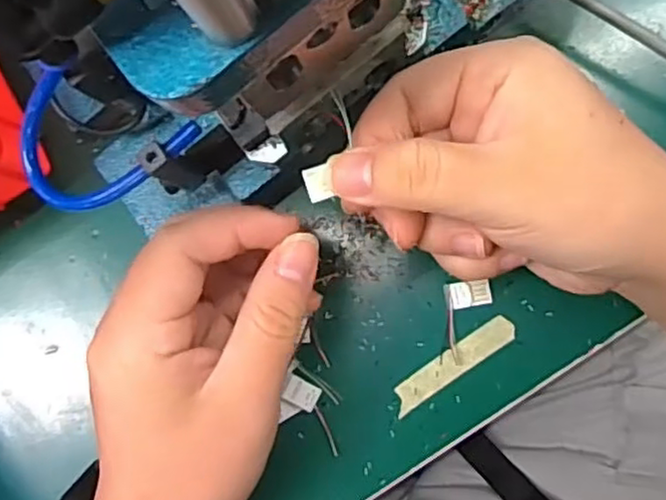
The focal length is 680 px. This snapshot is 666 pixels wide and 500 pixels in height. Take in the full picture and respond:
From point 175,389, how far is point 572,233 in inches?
5.49

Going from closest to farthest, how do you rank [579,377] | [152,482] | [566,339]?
[152,482], [566,339], [579,377]

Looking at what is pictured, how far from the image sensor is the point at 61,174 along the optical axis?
33.4cm

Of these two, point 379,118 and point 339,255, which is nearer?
point 379,118

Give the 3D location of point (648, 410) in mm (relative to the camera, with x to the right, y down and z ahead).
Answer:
(218, 111, 467)

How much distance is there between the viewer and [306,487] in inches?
12.20

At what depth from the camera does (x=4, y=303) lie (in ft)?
1.109

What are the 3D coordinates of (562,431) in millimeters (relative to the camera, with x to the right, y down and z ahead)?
(170, 135, 502)

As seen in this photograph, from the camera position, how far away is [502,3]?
0.294 meters

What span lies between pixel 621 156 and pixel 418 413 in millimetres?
149

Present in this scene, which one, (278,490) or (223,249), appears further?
(278,490)

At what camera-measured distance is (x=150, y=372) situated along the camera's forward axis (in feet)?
0.730

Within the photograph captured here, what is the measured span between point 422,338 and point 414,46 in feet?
0.418

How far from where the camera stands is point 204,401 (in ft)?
0.754

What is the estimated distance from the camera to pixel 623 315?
0.297 m

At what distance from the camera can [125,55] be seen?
147mm

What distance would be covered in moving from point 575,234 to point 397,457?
0.143 m

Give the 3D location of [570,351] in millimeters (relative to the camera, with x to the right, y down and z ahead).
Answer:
(106, 45, 301)

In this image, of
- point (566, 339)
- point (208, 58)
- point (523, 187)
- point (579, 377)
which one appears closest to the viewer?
point (208, 58)

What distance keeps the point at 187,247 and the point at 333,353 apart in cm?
10.8

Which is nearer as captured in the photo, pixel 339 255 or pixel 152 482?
pixel 152 482

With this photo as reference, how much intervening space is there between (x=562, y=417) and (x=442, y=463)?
0.103m

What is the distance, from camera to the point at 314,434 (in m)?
0.311
